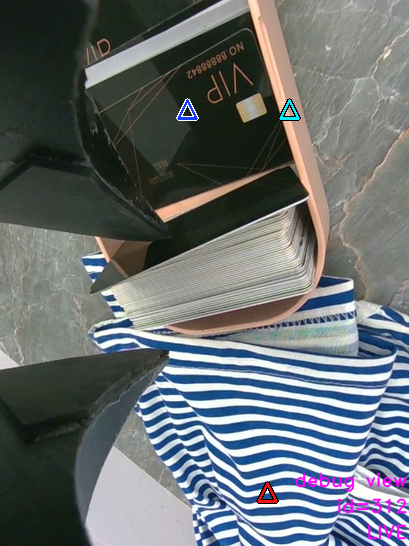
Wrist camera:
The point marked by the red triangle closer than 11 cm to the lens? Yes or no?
no
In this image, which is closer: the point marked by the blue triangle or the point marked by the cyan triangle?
point marked by the cyan triangle
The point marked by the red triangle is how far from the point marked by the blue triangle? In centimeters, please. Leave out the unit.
20.8
